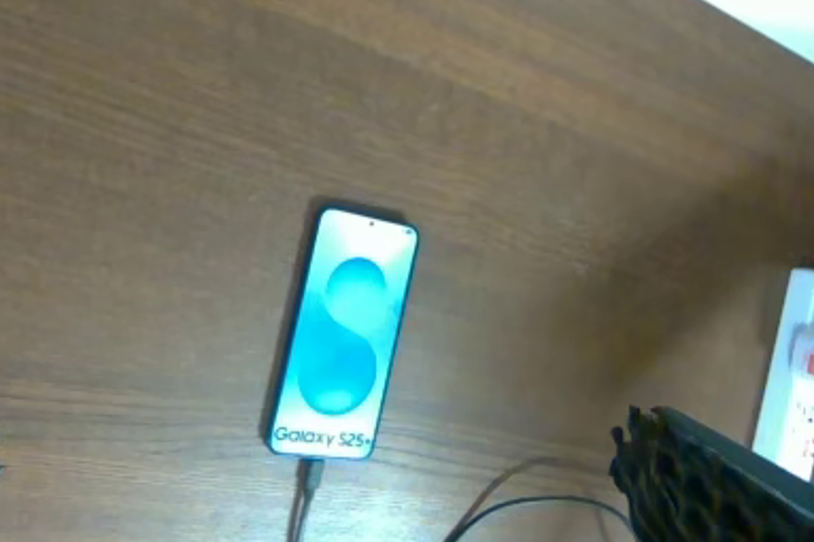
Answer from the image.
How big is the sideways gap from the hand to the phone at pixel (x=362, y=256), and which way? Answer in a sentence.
In the left-right direction, the phone is displaced from the claw by 2.8 cm to the right.
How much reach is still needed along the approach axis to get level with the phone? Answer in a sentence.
Only counting the approach direction, the phone is forward of the fingertip plane by 31.2 cm.
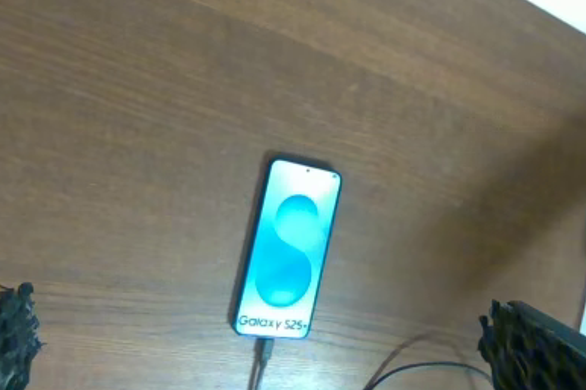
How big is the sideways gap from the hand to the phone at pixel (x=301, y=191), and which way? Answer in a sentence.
In the left-right direction, the phone is displaced from the claw by 2.8 cm to the right.
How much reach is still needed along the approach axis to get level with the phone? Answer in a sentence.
Only counting the approach direction, the phone is forward of the fingertip plane by 31.4 cm.
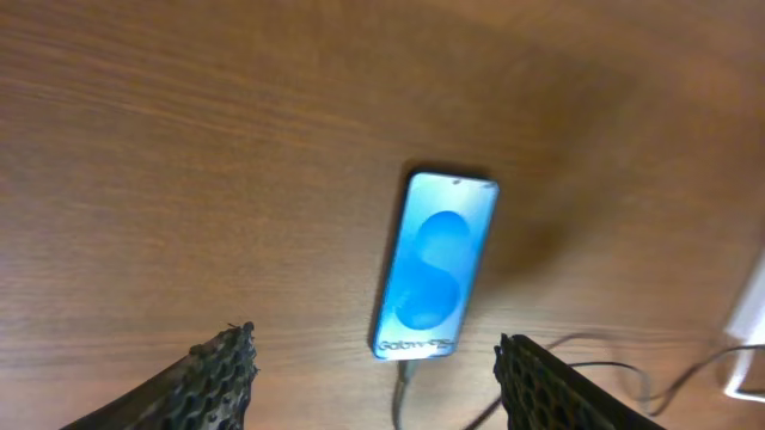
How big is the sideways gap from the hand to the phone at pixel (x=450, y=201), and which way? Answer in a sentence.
In the left-right direction, the phone is displaced from the claw by 4.9 cm to the right.
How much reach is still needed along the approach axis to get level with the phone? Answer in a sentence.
Only counting the approach direction, the phone is forward of the fingertip plane by 18.9 cm.
